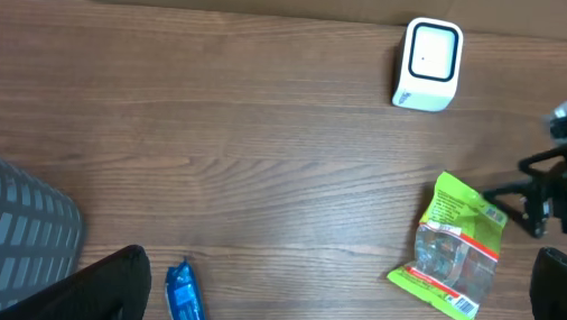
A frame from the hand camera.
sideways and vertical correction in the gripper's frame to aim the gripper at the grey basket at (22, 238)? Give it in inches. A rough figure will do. You'd move 11 inches left and 6 inches down.
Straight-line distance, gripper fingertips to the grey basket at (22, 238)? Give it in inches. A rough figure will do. 14 inches in a straight line.
